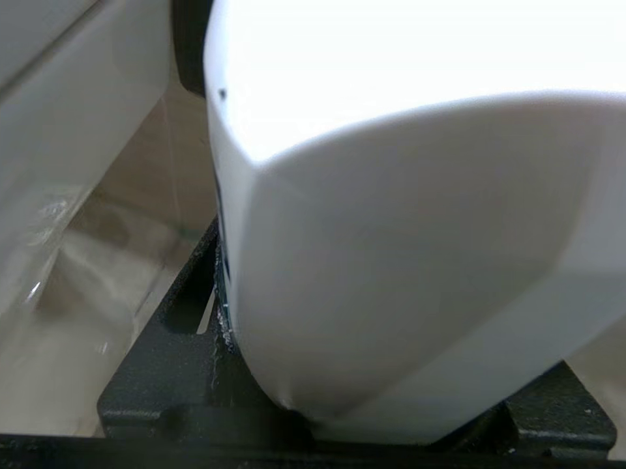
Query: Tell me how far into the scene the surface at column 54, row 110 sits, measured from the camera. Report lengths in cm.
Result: 16.4
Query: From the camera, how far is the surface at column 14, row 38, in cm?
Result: 13.2
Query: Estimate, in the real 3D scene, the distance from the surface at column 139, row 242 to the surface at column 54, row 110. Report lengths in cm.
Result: 50.2
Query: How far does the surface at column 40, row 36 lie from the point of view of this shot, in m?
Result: 0.143
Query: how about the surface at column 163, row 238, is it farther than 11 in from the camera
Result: Yes.
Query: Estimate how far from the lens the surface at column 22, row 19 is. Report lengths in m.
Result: 0.132
